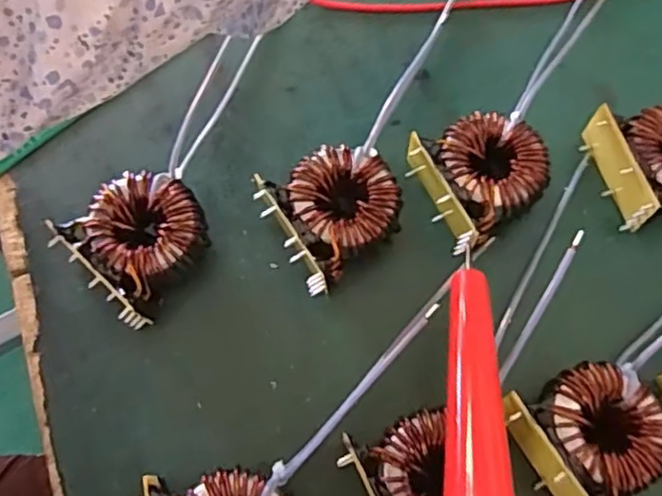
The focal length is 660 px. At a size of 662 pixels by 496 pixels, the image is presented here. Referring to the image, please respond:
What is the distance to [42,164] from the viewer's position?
0.435 meters

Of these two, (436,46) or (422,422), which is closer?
(422,422)

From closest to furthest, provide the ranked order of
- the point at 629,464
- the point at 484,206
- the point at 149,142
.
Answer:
the point at 629,464 → the point at 484,206 → the point at 149,142

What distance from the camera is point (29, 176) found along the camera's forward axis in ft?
1.418

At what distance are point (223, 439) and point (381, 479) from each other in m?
0.095

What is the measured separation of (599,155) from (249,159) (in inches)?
9.26

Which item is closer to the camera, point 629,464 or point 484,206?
point 629,464

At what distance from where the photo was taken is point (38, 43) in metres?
0.293

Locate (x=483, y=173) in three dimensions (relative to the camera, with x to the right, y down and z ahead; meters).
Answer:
(0.093, -0.045, 0.400)

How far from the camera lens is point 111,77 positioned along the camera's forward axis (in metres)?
0.341

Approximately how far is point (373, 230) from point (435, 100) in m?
0.129

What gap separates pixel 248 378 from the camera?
0.389 m

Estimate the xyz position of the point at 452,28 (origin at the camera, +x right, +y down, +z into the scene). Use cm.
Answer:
(8.9, -16.1, 48.3)

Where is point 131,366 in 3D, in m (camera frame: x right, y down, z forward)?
(-0.117, 0.069, 0.387)

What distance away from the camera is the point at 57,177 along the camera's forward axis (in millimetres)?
432

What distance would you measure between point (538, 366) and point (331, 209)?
15.3 cm

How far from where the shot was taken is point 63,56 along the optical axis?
0.986 ft

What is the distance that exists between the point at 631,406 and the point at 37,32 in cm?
34.7

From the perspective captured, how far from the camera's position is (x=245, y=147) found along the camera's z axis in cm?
44.2

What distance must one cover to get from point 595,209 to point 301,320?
0.674 ft

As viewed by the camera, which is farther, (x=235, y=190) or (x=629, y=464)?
(x=235, y=190)

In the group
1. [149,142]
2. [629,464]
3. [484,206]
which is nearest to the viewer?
[629,464]

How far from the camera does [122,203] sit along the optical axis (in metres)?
0.388
